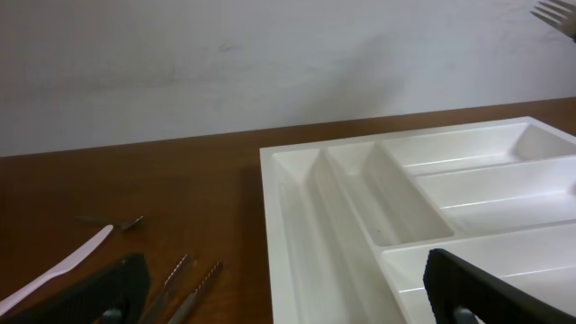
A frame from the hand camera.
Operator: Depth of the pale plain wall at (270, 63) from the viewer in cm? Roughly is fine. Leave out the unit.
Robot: 57
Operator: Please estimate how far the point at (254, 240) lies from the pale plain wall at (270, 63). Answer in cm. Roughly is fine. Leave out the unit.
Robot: 36
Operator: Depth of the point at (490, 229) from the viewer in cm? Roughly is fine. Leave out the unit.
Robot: 33
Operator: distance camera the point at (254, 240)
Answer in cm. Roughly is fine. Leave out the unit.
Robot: 34
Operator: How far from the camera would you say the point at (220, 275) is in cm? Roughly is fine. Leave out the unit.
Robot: 30
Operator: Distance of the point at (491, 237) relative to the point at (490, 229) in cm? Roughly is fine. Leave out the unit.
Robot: 9
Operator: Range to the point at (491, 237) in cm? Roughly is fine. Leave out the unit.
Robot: 25
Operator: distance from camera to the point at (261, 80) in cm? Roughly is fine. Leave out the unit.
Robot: 58
